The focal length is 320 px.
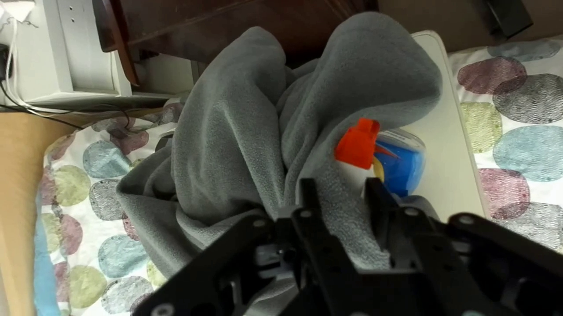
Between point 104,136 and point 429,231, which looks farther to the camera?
point 104,136

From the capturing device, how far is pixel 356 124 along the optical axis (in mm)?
183

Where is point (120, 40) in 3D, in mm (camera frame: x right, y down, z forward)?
(-314, -231, 622)

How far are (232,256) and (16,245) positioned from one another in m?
1.180

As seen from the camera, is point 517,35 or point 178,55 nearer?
point 178,55

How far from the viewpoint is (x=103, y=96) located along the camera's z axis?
1029 millimetres

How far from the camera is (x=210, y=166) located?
9.41 inches

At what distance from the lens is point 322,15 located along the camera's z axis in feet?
2.356

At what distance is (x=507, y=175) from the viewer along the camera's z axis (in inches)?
28.58

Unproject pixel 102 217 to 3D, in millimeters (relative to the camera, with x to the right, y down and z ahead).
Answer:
(-522, 166, 927)

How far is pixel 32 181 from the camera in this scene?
99.6 cm

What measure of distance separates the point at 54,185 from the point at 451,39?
4.270ft

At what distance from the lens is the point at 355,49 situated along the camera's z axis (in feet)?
0.674

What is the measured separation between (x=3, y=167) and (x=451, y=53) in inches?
51.36

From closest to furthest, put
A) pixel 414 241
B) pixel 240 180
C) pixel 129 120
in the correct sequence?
pixel 414 241, pixel 240 180, pixel 129 120

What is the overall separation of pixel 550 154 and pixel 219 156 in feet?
2.478

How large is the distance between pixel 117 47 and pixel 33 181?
0.647 metres

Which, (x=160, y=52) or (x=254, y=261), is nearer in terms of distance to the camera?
(x=254, y=261)

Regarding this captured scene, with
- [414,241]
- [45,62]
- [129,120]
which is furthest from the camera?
[129,120]

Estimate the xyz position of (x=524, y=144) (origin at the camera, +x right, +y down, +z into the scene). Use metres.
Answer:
(0.522, -0.034, 0.701)

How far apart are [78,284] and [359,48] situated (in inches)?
40.97

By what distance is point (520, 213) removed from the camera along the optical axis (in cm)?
72.4

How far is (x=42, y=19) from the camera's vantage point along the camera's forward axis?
2.773 feet
